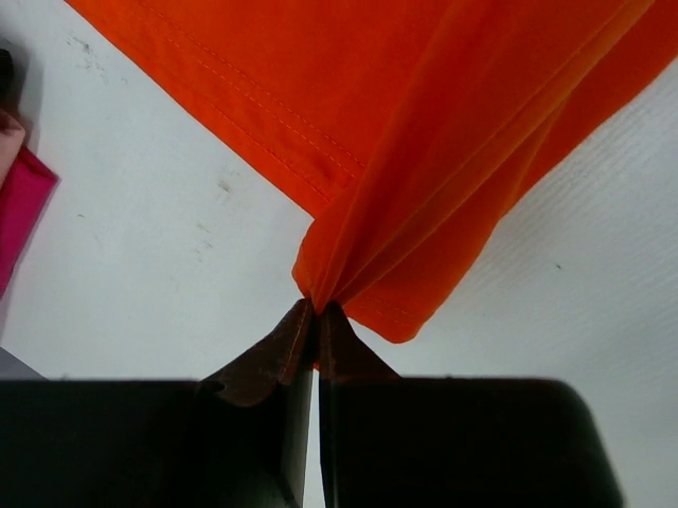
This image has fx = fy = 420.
From this vantage point, how far off is the pink-red cloth at x=21, y=206? Give it in inches. Answer: approximately 9.2 inches
Which sits closer to the camera, the spot at pixel x=368, y=304 or the spot at pixel x=555, y=42, in this frame? Answer: the spot at pixel x=555, y=42
What depth would a depth sensor at the camera report for the spot at pixel x=264, y=475? Give it in inches. Answer: approximately 2.1 inches
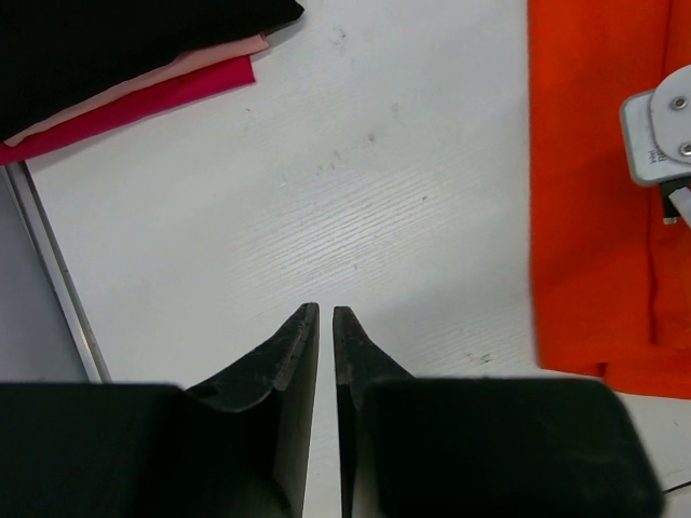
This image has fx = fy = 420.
From this vantage point, how far off is the pink-red shirt at x=163, y=93? Give it in inches. Answer: approximately 13.0 inches
Which sits closer to the camera, the spot at pixel x=282, y=341 or the spot at pixel x=263, y=237, in this frame? Answer: the spot at pixel x=282, y=341
What depth would a depth sensor at the camera report for the spot at pixel x=222, y=426? Give it in inches. Answer: approximately 1.8 inches
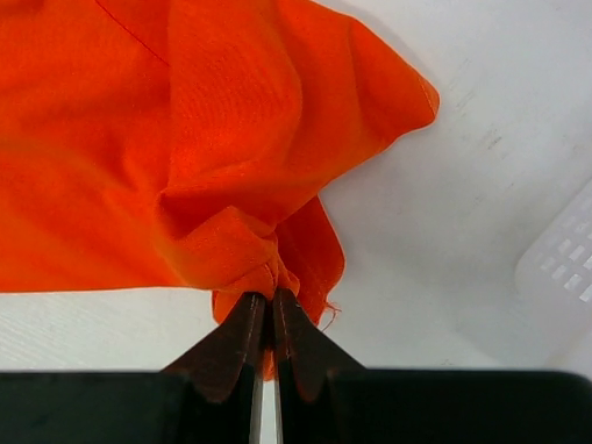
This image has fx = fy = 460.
From this vantage point, how far off is the spot at pixel x=513, y=307? Give it in inches. Answer: approximately 9.9 inches
Which sits closer to the camera, the spot at pixel x=27, y=155 or the spot at pixel x=250, y=124, in this frame? Answer: the spot at pixel x=250, y=124
What depth would a depth sensor at the camera report for the orange t-shirt at x=190, y=154? Give it in inches. Answer: approximately 6.9 inches
